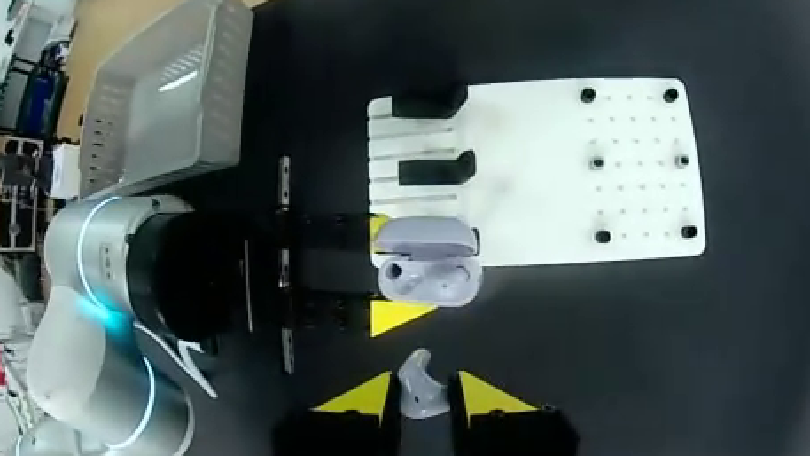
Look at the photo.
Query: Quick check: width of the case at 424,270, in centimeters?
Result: 4.9 centimeters.
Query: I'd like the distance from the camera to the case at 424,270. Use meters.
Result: 0.178 meters.
